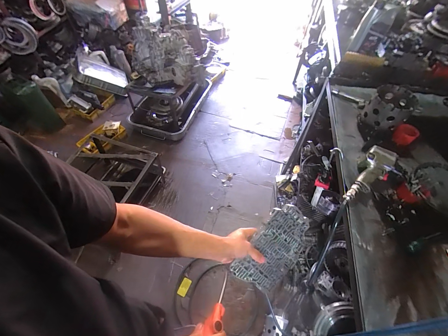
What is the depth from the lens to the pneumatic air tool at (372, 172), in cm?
67.7
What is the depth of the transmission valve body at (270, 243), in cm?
58.8
